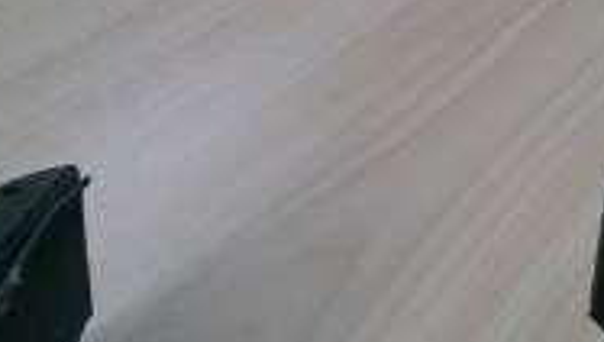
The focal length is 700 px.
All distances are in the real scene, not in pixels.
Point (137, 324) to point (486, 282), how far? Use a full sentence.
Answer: Point (486, 282) lies at a distance from point (137, 324) of about 3.0 inches.
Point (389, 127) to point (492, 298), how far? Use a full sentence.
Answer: Point (492, 298) lies at a distance from point (389, 127) of about 1.8 inches.
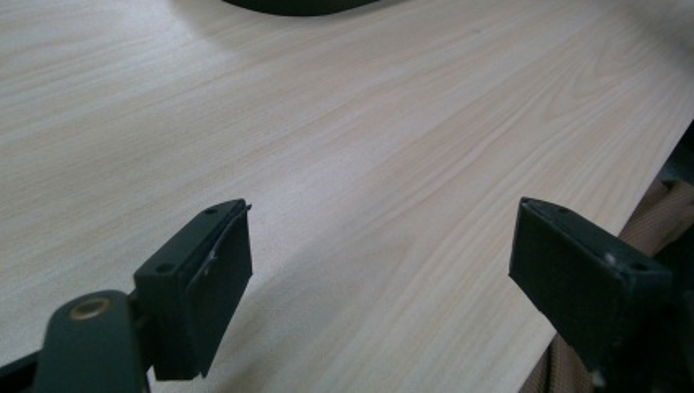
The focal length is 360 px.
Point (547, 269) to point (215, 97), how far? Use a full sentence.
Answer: Point (215, 97) lies at a distance from point (547, 269) of about 6.1 inches.
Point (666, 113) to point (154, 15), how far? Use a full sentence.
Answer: Point (154, 15) lies at a distance from point (666, 113) of about 13.8 inches.
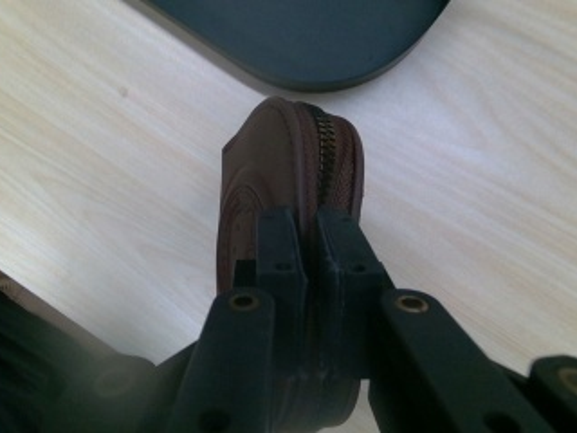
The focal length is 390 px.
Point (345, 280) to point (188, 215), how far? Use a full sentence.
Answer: Point (188, 215) lies at a distance from point (345, 280) of about 7.3 inches.
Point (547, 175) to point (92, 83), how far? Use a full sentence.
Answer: Point (92, 83) lies at a distance from point (547, 175) of about 11.1 inches.
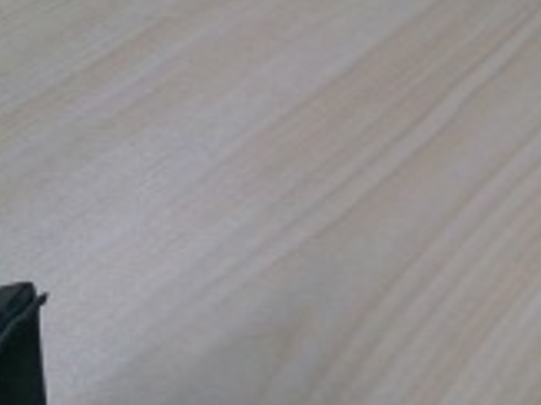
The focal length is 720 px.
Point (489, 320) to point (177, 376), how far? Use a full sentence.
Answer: Point (177, 376) lies at a distance from point (489, 320) of about 2.8 inches.
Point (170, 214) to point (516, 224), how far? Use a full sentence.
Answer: Point (516, 224) lies at a distance from point (170, 214) of about 3.3 inches.
